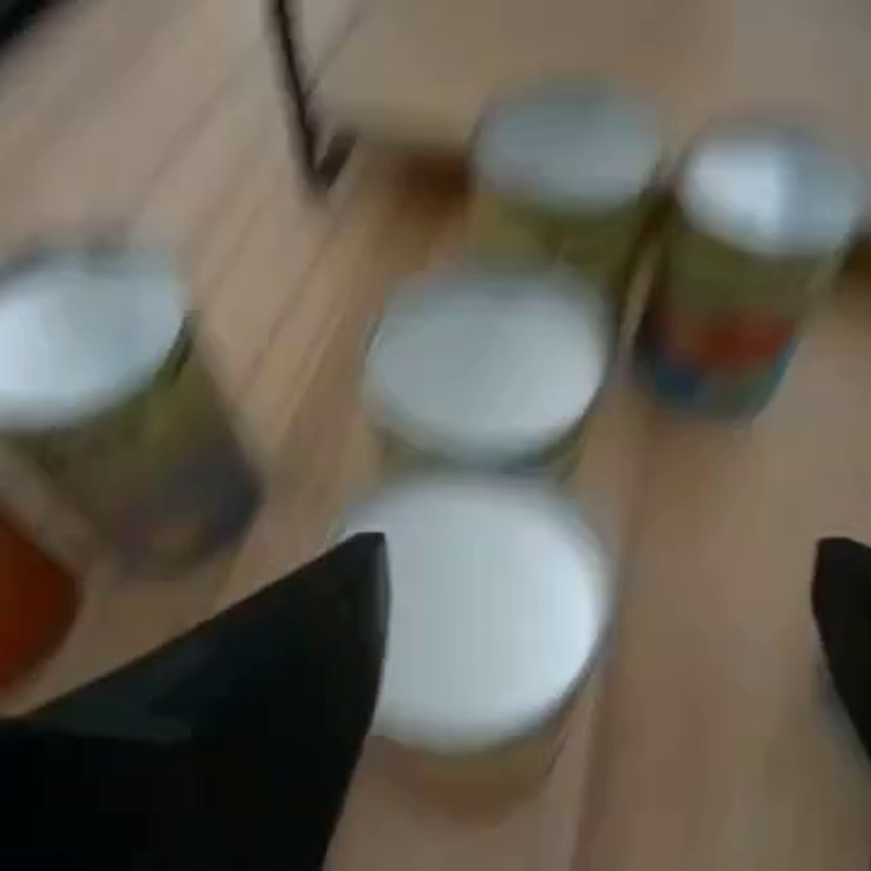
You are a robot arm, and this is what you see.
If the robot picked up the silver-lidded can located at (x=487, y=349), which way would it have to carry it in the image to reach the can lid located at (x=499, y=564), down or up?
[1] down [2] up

[1]

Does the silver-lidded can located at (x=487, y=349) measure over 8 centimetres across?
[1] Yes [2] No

[2]

